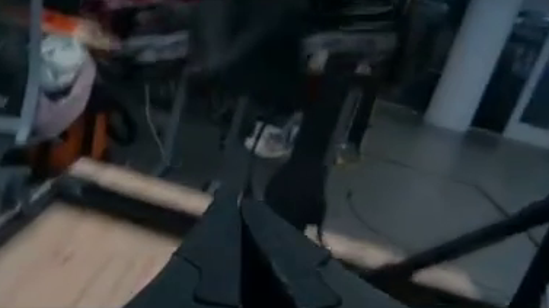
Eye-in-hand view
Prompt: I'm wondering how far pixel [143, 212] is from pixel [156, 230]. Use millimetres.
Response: 39

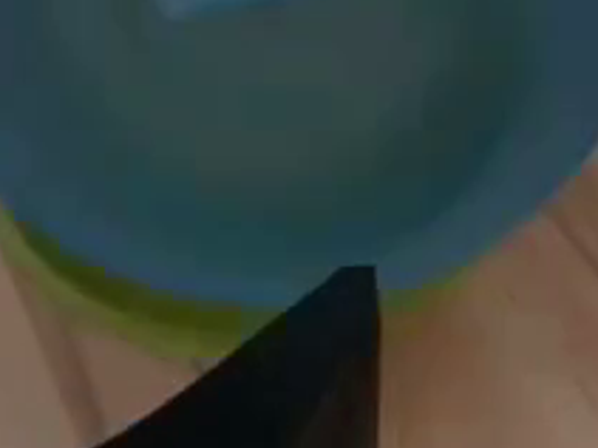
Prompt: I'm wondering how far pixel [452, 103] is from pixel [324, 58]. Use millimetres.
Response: 42

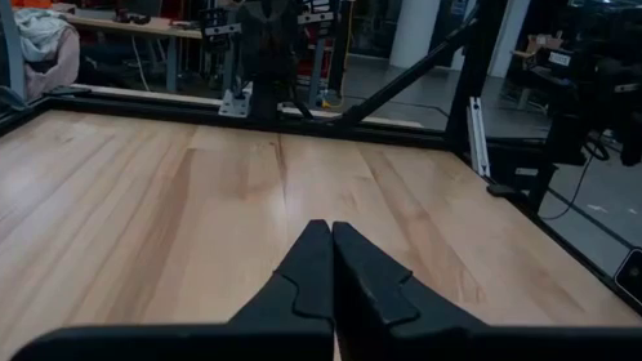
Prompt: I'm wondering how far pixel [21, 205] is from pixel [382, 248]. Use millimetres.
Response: 380

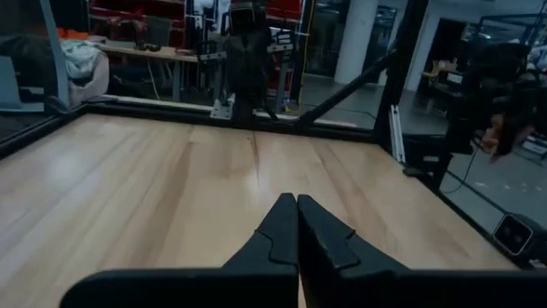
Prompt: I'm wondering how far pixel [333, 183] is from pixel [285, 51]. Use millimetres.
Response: 267

